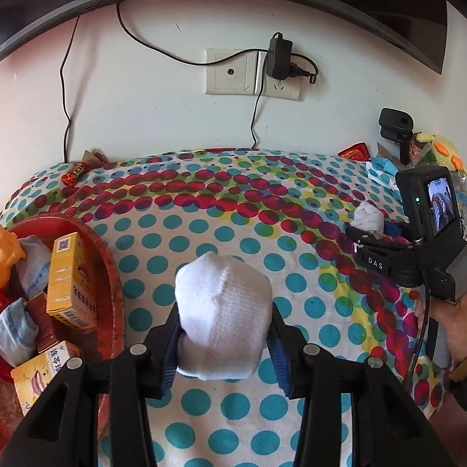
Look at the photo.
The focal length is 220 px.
The white sock seen at [222, 297] width?
Options: 1.5 inches | 0.7 inches | 0.5 inches | 1.0 inches
=> 1.5 inches
